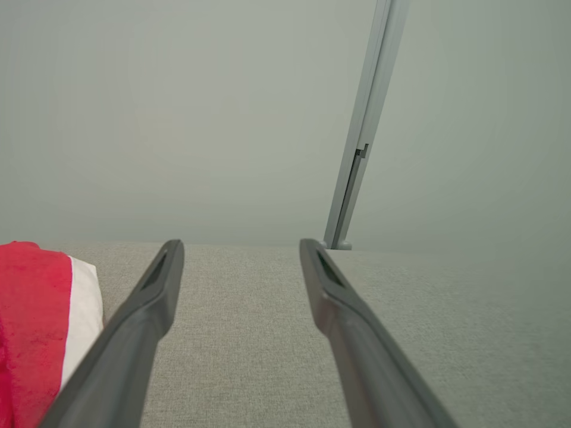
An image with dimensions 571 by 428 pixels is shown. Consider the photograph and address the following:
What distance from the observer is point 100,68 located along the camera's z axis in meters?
0.54

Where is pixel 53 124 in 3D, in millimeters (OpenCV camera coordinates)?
(-483, -189, 552)

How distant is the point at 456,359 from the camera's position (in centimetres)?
28.9

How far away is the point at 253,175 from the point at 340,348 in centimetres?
63.8

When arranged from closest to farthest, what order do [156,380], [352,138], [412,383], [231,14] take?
[412,383] < [156,380] < [231,14] < [352,138]

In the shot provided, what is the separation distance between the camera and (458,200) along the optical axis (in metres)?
0.84

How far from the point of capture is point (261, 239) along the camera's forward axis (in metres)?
0.76

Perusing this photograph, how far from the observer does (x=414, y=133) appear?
29.28 inches

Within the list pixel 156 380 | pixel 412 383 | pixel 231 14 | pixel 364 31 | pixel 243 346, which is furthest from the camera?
pixel 364 31

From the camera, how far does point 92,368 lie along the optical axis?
55mm

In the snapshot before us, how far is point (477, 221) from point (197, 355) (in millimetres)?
886

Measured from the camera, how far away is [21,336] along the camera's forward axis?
0.15 metres

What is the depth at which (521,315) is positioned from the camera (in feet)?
1.27

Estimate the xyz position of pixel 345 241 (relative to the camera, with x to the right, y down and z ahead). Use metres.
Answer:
(0.162, 0.075, 0.827)

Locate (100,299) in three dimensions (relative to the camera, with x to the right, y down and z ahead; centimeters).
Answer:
(-16.1, 7.5, 23.2)

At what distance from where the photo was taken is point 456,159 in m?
0.79

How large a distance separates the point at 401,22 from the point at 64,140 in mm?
752

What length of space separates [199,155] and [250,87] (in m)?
0.18

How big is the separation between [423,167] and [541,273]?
0.34 meters

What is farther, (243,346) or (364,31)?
(364,31)

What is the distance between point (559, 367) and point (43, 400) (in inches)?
17.77

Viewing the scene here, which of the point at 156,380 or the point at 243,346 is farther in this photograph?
the point at 243,346

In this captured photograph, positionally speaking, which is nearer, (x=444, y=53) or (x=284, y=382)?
(x=284, y=382)
